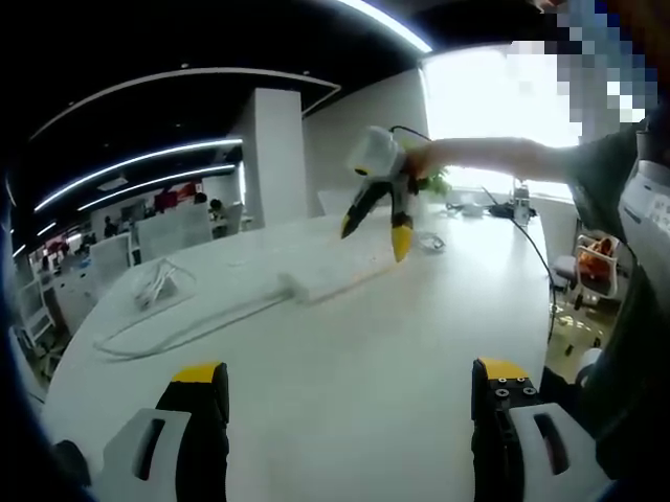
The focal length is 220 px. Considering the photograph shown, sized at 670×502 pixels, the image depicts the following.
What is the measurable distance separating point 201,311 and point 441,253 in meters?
0.416

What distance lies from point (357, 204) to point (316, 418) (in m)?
0.364

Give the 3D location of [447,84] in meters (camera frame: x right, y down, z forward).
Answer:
(1.211, -2.021, 1.773)

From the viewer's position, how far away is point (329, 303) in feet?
0.812

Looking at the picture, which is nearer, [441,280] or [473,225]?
[441,280]

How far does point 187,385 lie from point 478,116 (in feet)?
8.924

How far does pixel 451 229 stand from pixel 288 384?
0.657 meters

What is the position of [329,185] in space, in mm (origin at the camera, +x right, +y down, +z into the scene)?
(-244, -1222, 3634)

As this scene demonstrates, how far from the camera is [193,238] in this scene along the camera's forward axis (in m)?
1.094

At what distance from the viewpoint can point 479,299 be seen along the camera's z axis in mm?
220

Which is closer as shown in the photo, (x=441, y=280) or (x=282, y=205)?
(x=441, y=280)

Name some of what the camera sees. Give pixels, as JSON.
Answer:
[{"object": "power strip", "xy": [330, 274]}]

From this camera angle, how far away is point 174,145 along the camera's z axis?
2.888 metres

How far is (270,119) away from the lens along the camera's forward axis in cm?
249.0

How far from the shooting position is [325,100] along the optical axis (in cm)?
304.3

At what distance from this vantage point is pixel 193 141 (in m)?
3.056

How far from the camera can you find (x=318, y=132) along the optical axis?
11.405ft

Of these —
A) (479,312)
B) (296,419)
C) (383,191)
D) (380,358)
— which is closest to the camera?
(296,419)
